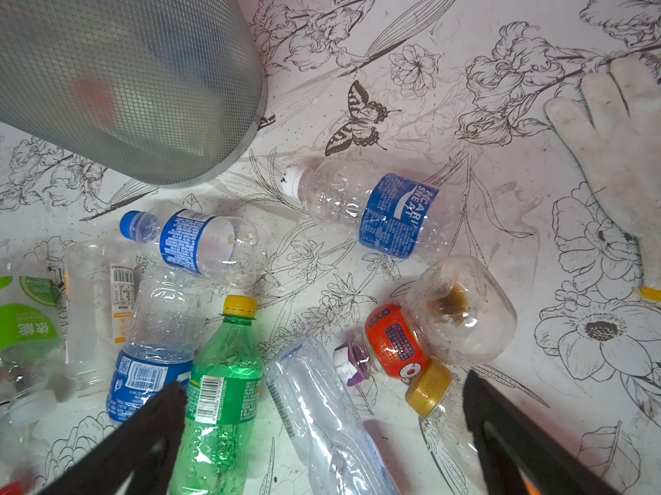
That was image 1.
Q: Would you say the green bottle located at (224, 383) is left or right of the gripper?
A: Left.
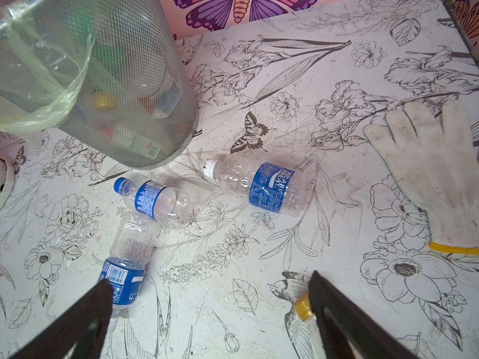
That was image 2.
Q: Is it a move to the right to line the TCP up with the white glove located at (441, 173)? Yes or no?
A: Yes.
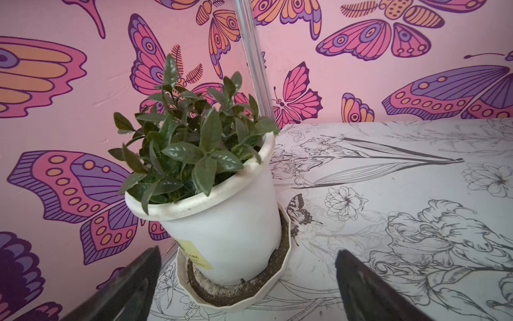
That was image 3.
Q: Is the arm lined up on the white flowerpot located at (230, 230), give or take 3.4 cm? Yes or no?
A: No.
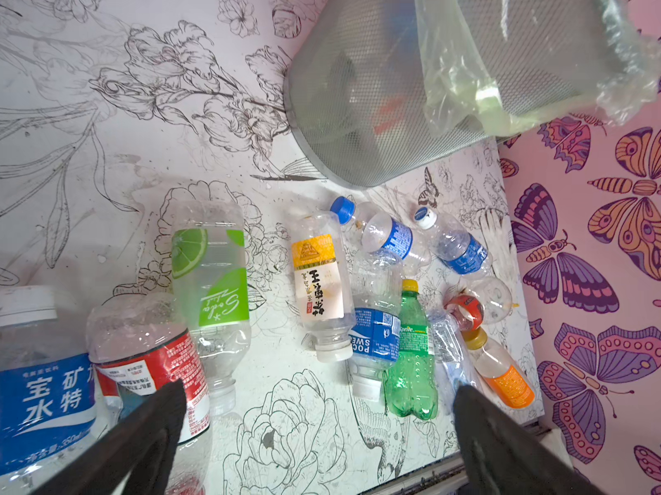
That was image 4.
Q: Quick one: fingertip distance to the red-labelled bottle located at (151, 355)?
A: 12.6 cm.
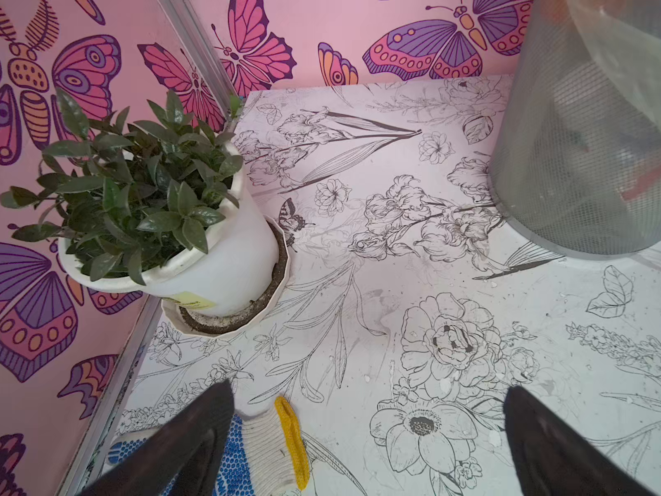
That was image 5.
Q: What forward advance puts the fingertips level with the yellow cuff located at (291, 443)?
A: 9.5 cm.
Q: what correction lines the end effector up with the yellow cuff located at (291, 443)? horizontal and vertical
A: 7.3 cm to the left, 19.3 cm down.
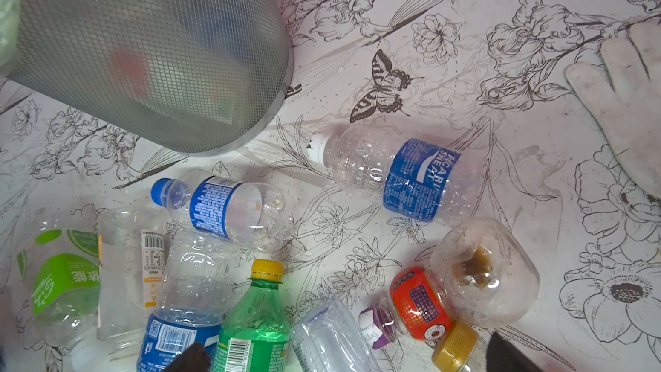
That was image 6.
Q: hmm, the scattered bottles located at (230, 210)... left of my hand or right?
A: Left.
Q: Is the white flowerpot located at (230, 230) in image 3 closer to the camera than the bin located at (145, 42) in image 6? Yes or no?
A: Yes.
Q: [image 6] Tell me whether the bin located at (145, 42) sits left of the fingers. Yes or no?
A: Yes.
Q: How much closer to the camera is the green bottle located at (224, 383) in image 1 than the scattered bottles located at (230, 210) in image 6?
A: 3.5 cm.
